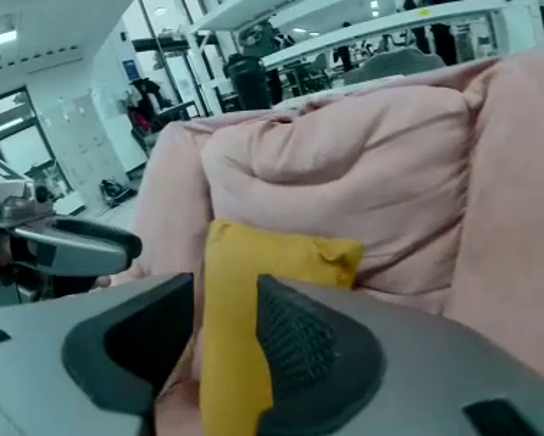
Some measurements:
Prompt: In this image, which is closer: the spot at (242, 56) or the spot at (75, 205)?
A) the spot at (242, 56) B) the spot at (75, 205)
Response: A)

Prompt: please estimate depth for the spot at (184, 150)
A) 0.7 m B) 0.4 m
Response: B)

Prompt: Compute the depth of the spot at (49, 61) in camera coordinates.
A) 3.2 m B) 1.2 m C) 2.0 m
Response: C)

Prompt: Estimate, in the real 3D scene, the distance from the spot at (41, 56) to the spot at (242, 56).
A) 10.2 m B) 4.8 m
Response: B)

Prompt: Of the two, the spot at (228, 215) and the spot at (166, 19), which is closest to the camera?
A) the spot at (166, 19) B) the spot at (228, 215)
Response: B)

